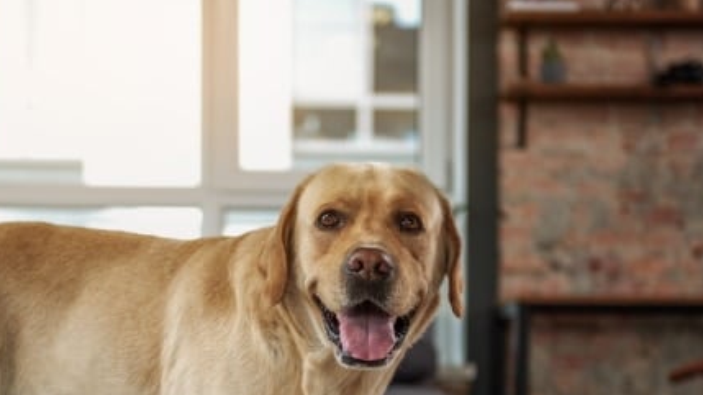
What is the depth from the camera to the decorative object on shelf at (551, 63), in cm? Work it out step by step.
Opposite edges: (552, 38), (552, 83)
Actual span across the line of sight ~ 19.0 cm
Span in the image = 83 - 38 = 45 px
Focal length ~ 1430 px
Distance from the camera = focal length * actual span / span in the image = 1430 * 19.0 / 45 = 603.8 cm
